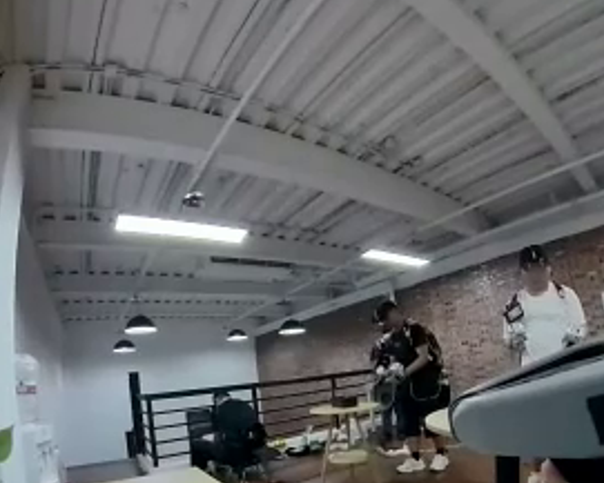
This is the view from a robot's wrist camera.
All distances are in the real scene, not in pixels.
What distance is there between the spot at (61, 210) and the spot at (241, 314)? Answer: around 3.18 metres
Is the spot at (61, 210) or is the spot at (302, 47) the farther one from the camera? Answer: the spot at (61, 210)
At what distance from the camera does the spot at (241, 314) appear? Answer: around 5.41 metres
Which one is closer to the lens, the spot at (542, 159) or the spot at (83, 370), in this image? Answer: the spot at (542, 159)
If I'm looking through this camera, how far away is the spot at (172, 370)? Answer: around 4.69 metres
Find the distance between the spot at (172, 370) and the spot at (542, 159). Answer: around 5.67 metres
